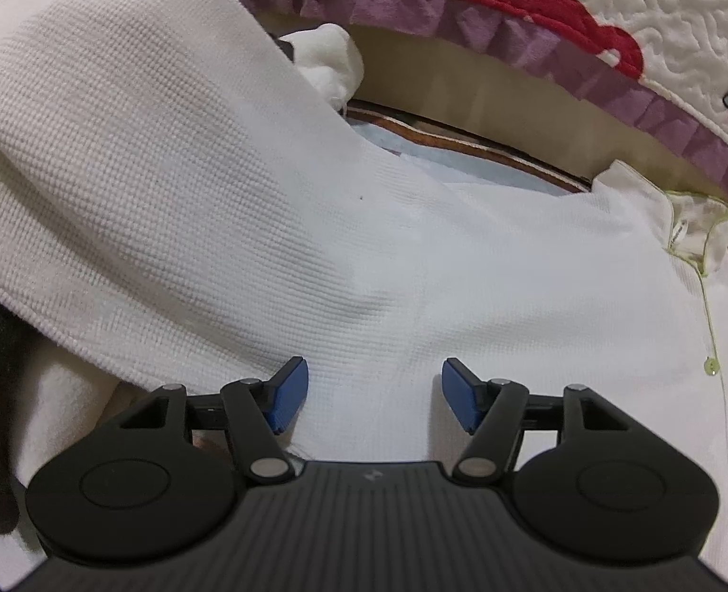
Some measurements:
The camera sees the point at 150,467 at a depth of 2.2in.
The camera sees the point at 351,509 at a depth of 2.1in.
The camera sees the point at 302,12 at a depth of 9.9in.
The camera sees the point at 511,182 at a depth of 11.4in.
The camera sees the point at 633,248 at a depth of 9.6in.
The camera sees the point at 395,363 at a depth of 6.9in.
